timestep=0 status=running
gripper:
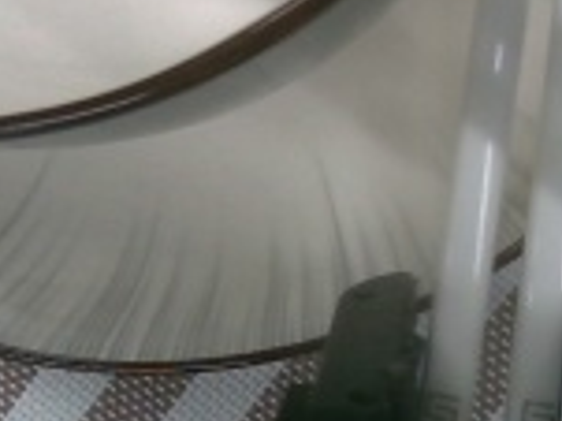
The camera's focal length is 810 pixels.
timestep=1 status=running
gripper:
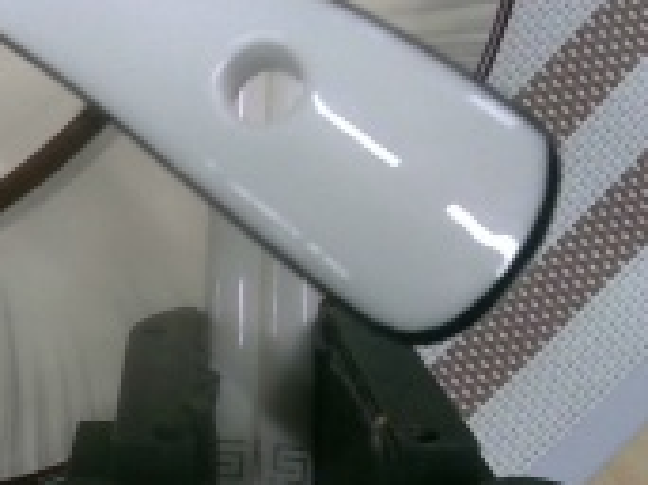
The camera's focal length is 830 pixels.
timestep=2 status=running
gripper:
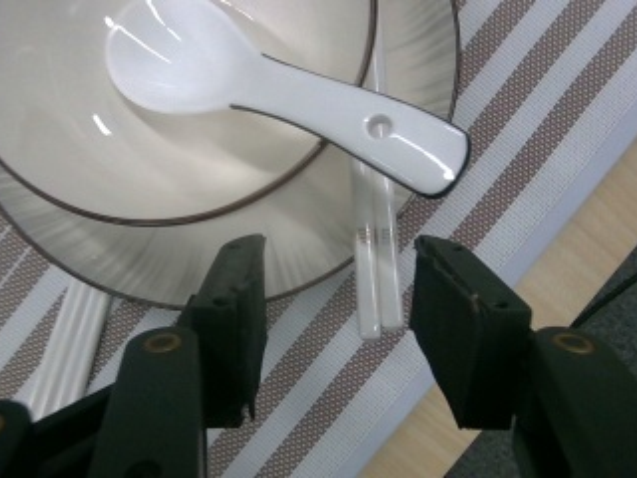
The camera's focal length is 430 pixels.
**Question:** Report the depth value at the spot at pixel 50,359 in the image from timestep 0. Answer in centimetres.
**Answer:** Approximately 11.7 cm

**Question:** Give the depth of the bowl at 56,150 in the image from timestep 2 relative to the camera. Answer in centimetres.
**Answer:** Approximately 12.6 cm

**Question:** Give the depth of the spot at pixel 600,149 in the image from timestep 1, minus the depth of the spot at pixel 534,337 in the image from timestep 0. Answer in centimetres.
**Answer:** 6.7 cm

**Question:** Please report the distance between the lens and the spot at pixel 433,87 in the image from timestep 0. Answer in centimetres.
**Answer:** Approximately 12.9 cm

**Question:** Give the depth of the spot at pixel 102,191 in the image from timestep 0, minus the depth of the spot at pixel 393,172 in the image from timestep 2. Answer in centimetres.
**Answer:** 3.9 cm

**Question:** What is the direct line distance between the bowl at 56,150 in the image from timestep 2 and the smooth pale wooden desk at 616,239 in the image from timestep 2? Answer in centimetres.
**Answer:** Approximately 23.5 cm

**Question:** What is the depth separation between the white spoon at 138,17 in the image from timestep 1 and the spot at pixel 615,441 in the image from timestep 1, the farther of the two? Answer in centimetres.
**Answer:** Approximately 9.3 cm

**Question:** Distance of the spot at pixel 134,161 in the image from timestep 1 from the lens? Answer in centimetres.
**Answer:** Approximately 13.0 cm

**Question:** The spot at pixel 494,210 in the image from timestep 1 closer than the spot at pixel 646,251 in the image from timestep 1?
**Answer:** Yes

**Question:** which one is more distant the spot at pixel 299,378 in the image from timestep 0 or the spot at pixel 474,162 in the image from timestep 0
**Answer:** The spot at pixel 299,378 in the image from timestep 0

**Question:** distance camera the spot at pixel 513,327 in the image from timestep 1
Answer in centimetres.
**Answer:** Approximately 15.2 cm

